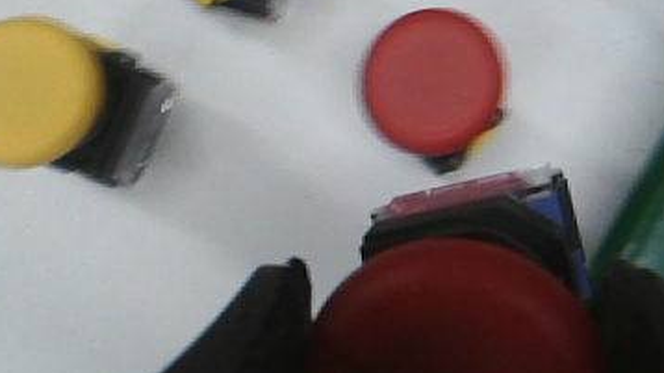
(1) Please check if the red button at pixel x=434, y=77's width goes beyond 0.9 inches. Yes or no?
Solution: yes
